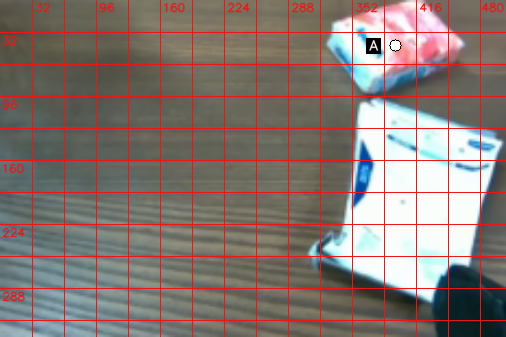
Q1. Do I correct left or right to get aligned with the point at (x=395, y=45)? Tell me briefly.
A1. My answer: right.

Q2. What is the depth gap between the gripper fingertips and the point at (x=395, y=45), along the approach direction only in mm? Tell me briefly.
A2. Roughly 244 mm.

